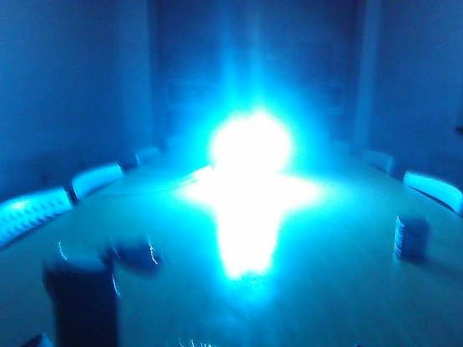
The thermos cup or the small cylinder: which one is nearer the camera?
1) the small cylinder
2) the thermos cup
2)
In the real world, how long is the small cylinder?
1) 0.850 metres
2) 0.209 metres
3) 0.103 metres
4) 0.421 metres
3)
